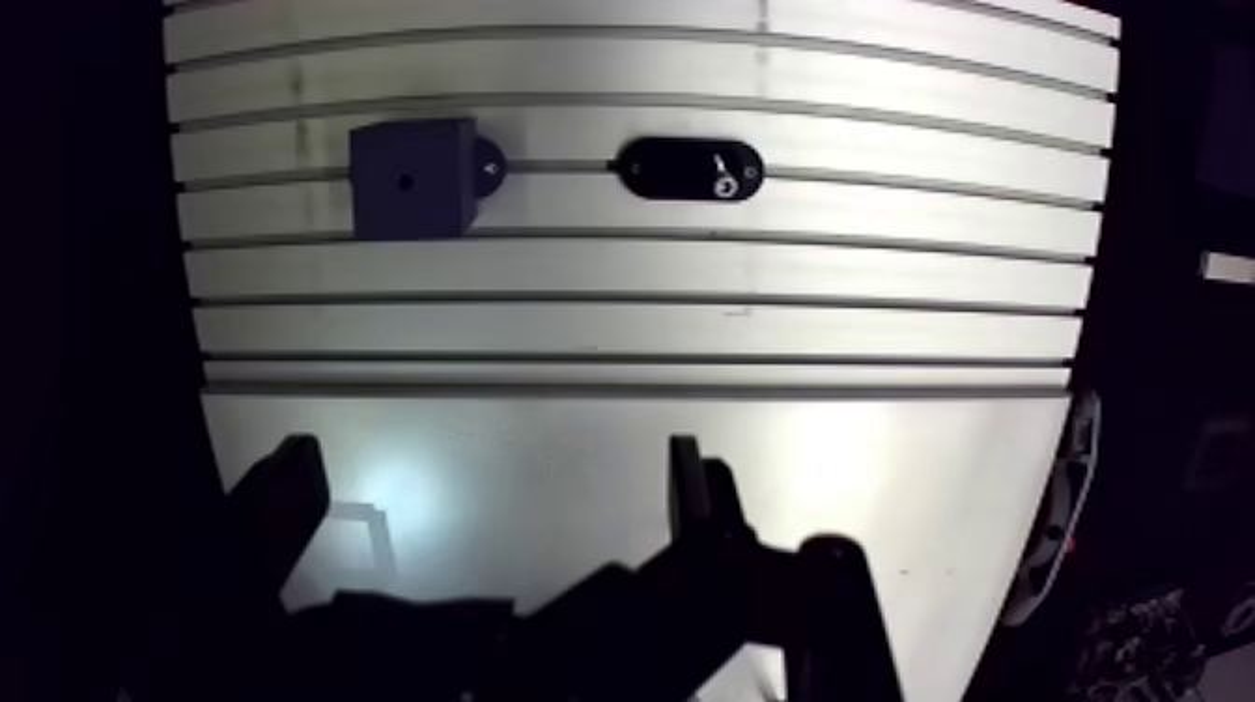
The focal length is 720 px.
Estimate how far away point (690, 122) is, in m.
0.495
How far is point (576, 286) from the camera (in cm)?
54.1
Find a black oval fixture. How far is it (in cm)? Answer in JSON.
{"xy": [669, 167], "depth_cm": 49.4}
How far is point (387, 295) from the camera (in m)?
0.543
